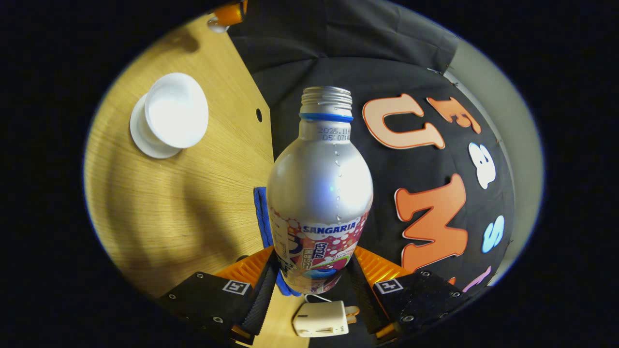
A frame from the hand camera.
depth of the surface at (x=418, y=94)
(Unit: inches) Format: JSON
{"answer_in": 17.2}
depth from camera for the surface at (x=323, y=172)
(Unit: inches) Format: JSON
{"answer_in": 2.6}
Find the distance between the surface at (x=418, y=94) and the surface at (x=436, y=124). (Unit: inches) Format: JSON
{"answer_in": 6.6}
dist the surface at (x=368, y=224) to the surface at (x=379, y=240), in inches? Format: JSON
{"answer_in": 2.6}
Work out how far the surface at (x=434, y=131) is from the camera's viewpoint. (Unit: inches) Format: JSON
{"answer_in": 16.2}
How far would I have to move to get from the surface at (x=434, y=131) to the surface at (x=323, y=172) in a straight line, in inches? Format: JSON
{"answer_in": 23.7}
